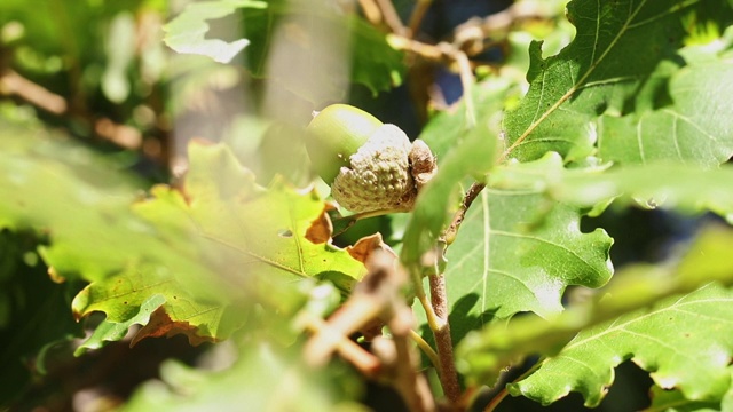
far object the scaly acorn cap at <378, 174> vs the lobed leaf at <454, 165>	scaly acorn cap
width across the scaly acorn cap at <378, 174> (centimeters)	1.7
